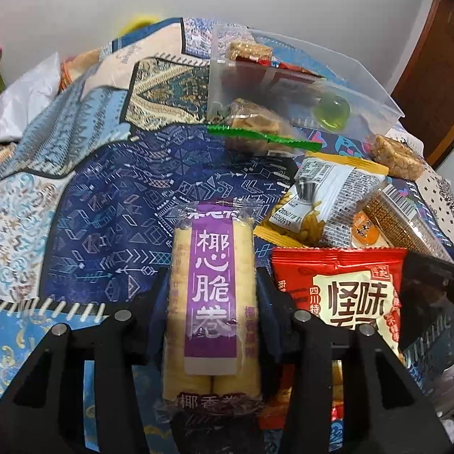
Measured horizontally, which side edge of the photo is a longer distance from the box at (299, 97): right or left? left
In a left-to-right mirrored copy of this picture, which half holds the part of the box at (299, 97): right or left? left
